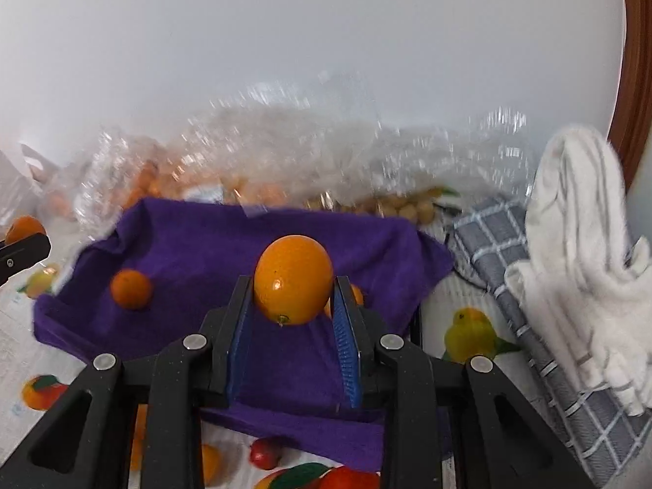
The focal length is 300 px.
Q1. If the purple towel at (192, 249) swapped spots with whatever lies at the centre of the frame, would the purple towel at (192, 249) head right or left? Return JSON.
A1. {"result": "right"}

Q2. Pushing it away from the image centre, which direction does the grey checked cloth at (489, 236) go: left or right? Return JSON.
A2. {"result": "right"}

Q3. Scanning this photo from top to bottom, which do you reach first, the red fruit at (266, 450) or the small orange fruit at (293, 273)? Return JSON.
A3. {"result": "the small orange fruit"}

